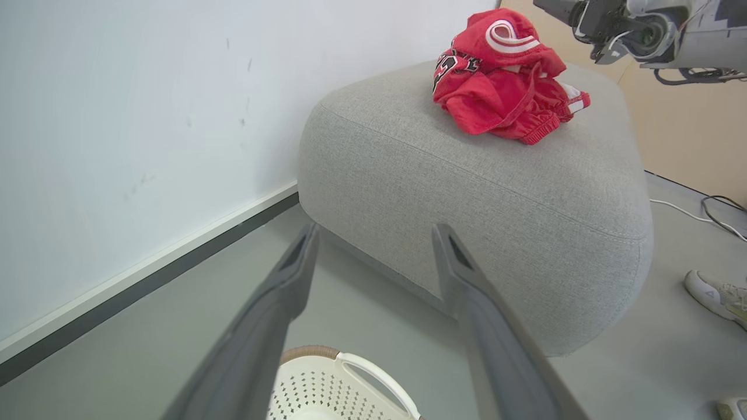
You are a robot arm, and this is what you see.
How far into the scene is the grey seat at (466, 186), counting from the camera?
367 mm
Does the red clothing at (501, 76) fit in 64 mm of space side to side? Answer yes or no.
no
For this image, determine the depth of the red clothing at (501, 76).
373 mm
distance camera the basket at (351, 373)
343 mm
